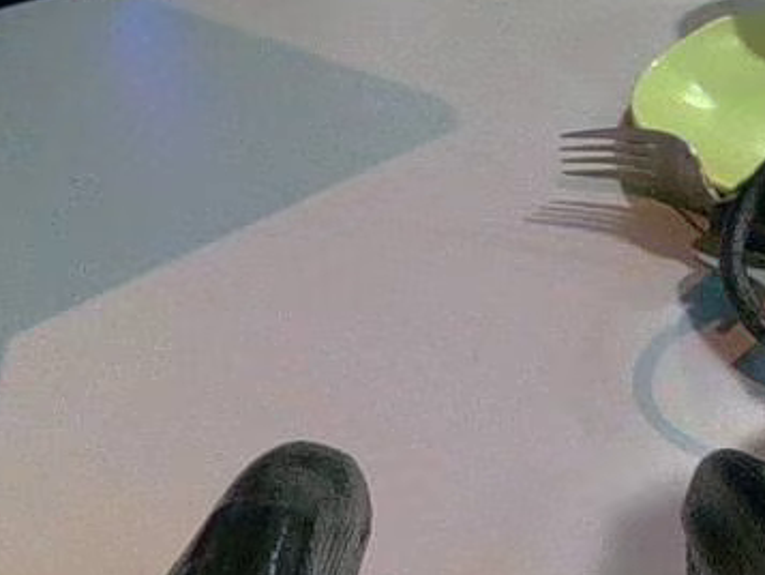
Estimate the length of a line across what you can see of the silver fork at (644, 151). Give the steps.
Real size: about 2.5 cm
Endpoints: (633, 190), (652, 129)
Size in the image = sqrt((652 - 633)^2 + (190 - 129)^2) = 64 px
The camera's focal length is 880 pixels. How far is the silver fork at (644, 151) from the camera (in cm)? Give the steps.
Depth = focal length * real size / size in the image = 880 * 2.5 / 64 = 34.4 cm
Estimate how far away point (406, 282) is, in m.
0.315
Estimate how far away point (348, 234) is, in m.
0.341
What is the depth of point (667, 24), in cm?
49.7
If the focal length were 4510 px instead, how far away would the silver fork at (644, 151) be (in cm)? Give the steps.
Depth = focal length * real size / size in the image = 4510 * 2.5 / 64 = 176.2 cm
